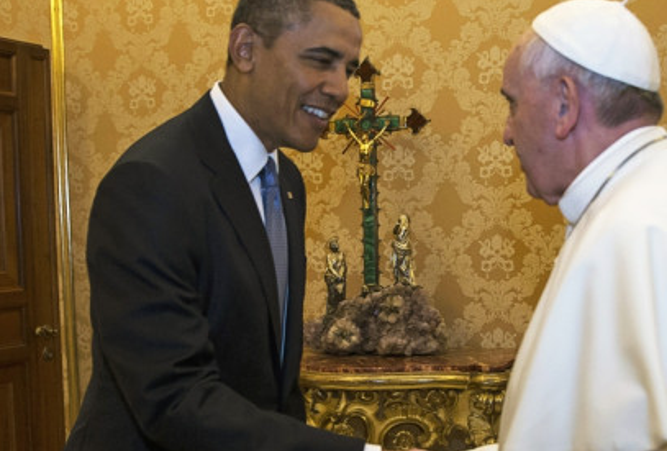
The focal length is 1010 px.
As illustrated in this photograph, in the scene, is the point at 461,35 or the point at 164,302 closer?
the point at 164,302

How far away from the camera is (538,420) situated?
1592 mm

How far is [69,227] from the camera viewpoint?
525 cm

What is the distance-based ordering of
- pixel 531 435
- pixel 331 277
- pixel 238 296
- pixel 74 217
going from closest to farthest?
1. pixel 531 435
2. pixel 238 296
3. pixel 331 277
4. pixel 74 217

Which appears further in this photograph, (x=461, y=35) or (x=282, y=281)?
(x=461, y=35)

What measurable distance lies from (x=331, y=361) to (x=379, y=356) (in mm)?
203

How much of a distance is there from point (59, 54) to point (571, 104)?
398cm

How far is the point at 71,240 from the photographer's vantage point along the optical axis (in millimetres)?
5260

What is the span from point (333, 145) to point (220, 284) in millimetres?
2773

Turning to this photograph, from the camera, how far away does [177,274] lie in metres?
1.87

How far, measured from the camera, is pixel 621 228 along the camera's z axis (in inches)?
61.3

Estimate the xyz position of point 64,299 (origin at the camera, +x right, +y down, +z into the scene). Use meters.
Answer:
(-1.36, 0.38, 5.27)

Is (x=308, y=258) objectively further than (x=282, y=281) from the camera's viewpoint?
Yes

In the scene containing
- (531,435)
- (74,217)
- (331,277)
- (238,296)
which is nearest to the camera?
(531,435)

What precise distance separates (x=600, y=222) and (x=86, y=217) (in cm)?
396

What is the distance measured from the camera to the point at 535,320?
1.70 metres

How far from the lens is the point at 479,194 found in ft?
14.4

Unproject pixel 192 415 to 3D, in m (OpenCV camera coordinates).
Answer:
(-0.25, 0.34, 1.82)

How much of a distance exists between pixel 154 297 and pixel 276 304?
284 millimetres

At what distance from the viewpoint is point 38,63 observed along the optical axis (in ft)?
16.2

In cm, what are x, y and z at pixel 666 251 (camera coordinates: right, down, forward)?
(51, 4, 151)

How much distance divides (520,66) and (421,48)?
2673mm

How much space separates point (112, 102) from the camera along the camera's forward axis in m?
5.20
